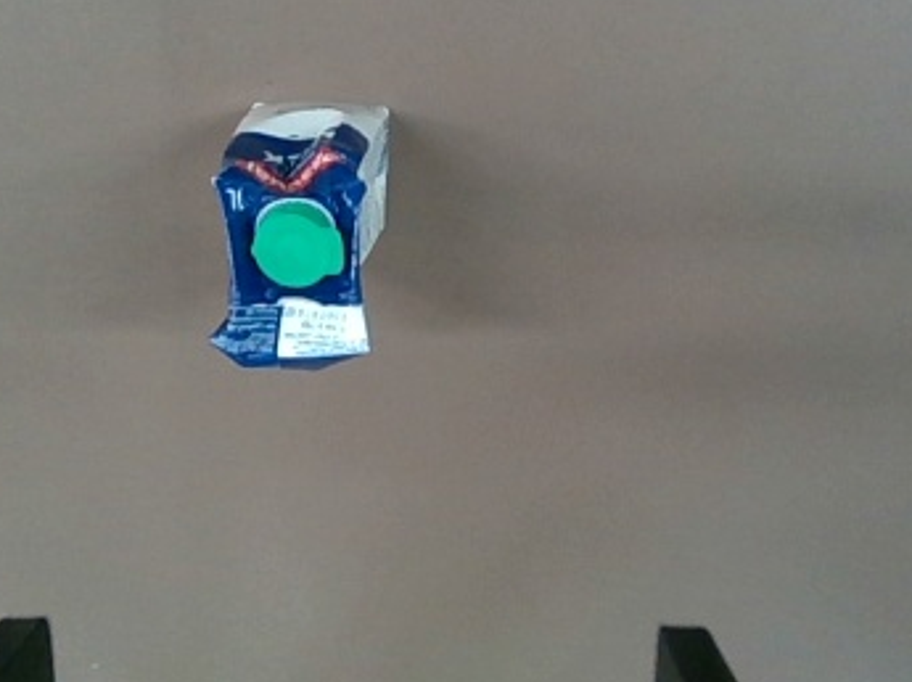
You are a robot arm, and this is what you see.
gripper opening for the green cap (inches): 1.3
